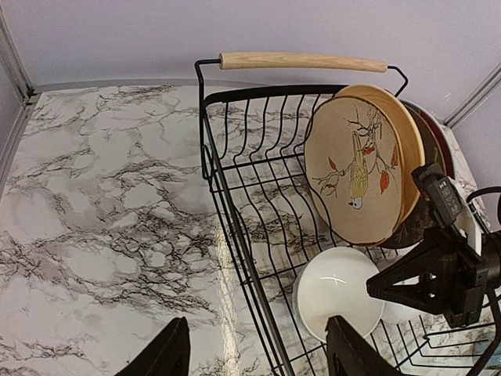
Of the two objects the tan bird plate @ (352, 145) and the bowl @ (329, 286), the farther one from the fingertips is the tan bird plate.
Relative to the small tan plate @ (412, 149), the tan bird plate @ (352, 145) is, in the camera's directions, 0.042 m to the left, 0.015 m up and 0.076 m forward.
